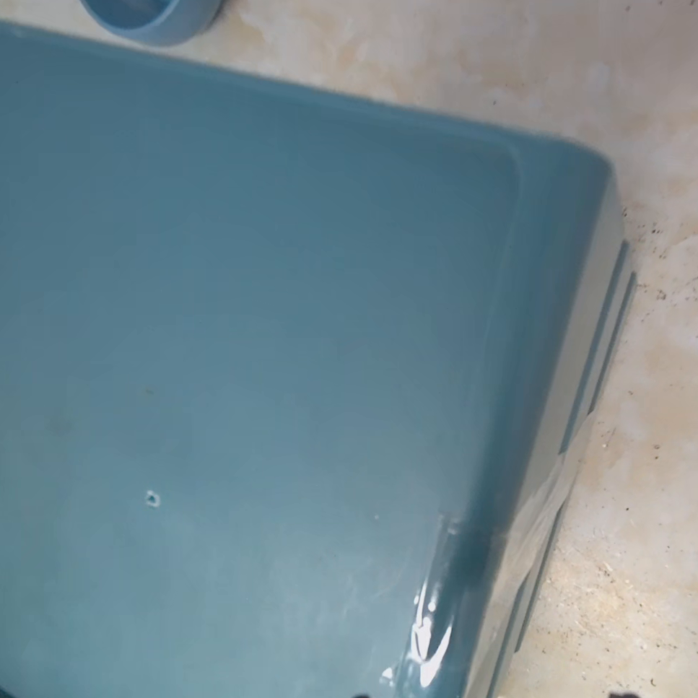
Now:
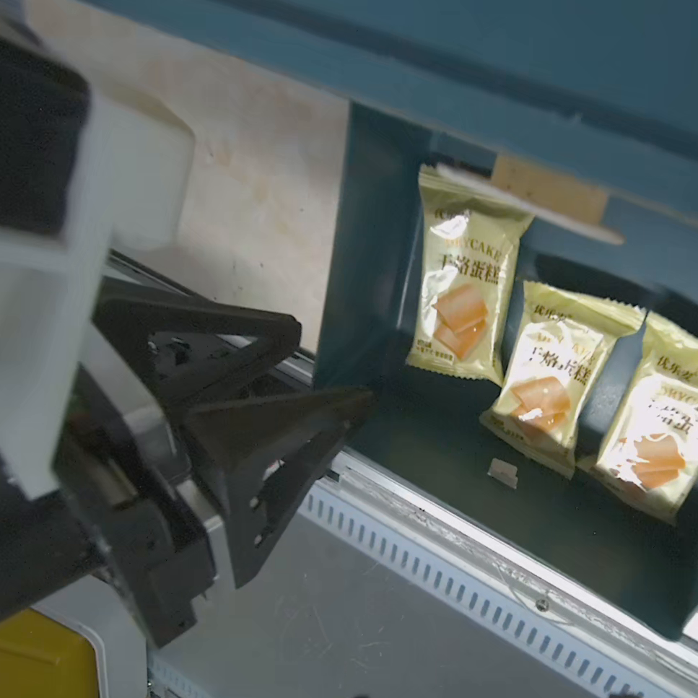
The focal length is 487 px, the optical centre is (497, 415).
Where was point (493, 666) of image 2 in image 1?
out of view
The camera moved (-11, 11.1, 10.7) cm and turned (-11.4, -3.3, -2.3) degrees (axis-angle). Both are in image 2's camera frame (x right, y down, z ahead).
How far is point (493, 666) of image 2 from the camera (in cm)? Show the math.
Same point in image 1: out of view, so can't triangulate
Depth ≈ 42.0 cm
